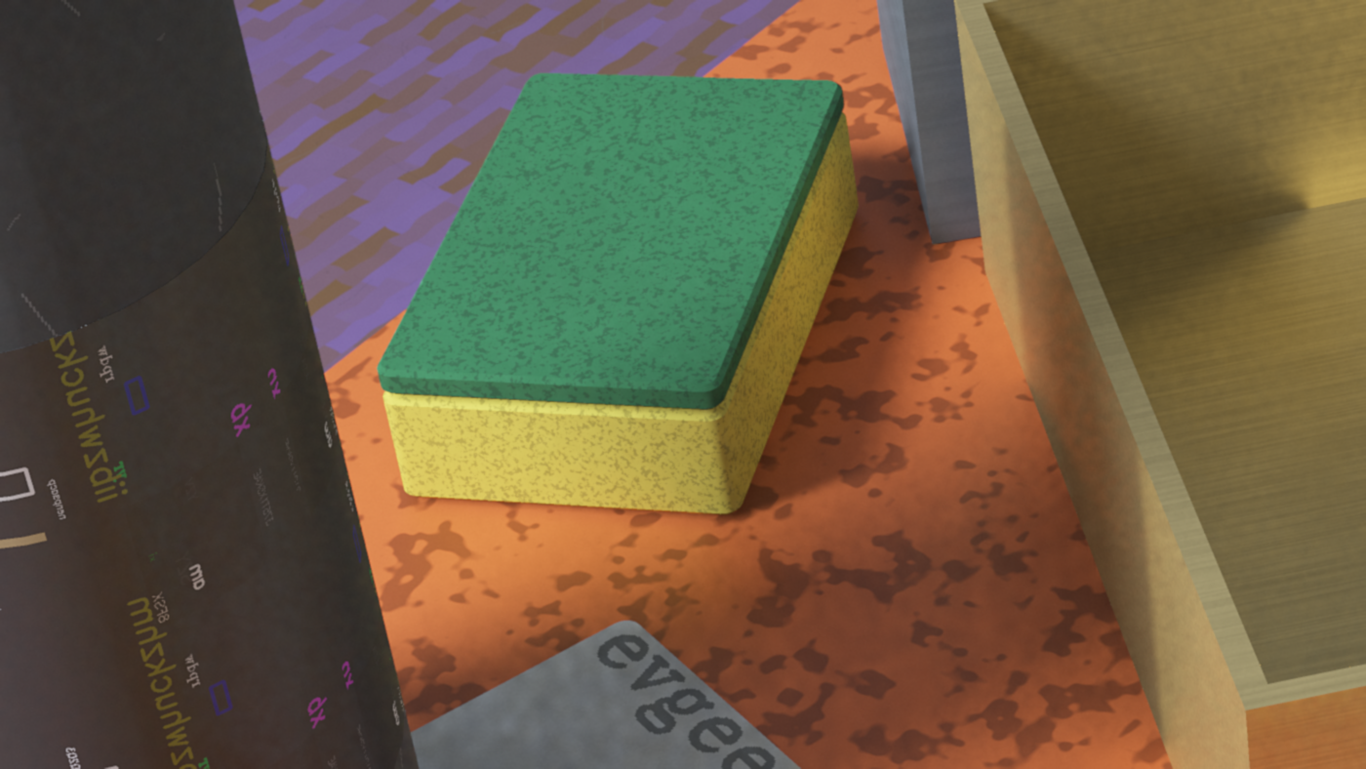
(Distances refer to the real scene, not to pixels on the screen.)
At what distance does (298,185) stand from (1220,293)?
1.416 meters

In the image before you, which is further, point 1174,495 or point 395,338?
point 395,338

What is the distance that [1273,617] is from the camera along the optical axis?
0.704 meters

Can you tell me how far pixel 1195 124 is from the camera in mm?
788

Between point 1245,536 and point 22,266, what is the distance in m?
0.266

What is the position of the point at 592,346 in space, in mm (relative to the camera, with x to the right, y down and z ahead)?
(-17, -7, 749)

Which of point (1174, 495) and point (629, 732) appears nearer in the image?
point (1174, 495)

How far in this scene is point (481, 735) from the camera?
2.335ft

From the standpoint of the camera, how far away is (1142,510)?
0.656 m

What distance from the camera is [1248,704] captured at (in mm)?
592

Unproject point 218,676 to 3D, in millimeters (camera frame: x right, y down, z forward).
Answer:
(-72, 45, 602)

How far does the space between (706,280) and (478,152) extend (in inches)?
55.49

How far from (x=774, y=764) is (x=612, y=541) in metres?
0.076

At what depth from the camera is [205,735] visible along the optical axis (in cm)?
60.6

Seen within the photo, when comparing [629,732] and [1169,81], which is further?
[1169,81]

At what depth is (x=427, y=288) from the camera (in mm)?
773

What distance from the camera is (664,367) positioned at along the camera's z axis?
741 millimetres

